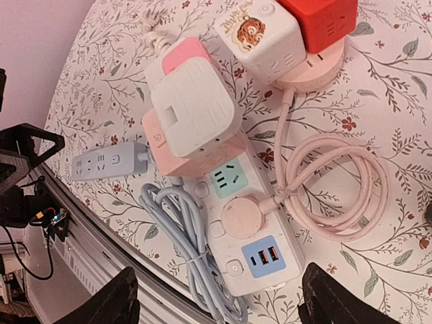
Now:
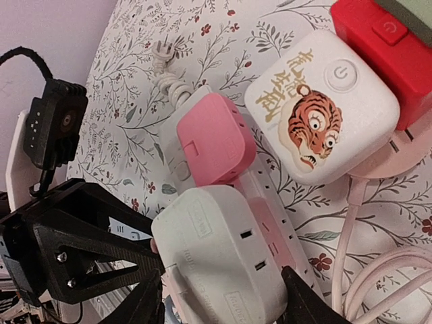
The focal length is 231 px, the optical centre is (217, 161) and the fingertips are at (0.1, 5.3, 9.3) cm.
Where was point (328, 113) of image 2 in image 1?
[258, 26]
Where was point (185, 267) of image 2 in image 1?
[179, 103]
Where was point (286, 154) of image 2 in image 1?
[235, 47]
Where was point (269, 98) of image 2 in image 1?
[227, 23]
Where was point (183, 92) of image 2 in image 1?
[165, 43]
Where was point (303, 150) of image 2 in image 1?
[244, 43]
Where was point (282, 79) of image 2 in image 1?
[235, 14]
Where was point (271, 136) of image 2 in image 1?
[227, 40]
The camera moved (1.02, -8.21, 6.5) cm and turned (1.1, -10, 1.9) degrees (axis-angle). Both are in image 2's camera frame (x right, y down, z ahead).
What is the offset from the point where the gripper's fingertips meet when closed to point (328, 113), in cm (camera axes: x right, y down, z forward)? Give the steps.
Match in image 1: (258, 26)
Lens distortion: too large to triangulate
Depth: about 8.2 cm
Right of the camera: about 4.4 cm
Down from the camera: about -1.9 cm
Offset = (right, down, depth) - fingertips = (4.4, -1.9, 8.2) - (0.1, 5.3, 9.3) = (4.3, -7.2, -1.1) cm
Would the fingertips close on that exact spot? no
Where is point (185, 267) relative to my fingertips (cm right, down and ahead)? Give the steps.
Match in image 1: (179, 103)
Lens distortion: significant, but it mostly cancels in the depth
With the camera's turn undone = (179, 103) rotated by (-1.1, 10, -1.9) degrees = (218, 109)
Disparity in y = 109 - 267 = -158 px
Pixels from centre = 109 - 161 = -52 px
Depth = (focal length * move down - pixels from centre * move ahead) / disparity = (231 * (-8.21) - (-52) * 6.5) / (-158) = (-1896.51 - (-338)) / (-158) = -1558.51 / (-158) = 9.9 cm
Right of the camera: about -1.4 cm
Down from the camera: about 4.9 cm
Offset = (right, down, depth) - fingertips = (-1.4, 4.9, 9.9) - (0.1, 5.3, 9.3) = (-1.5, -0.4, 0.6) cm
Would the fingertips close on that exact spot? maybe
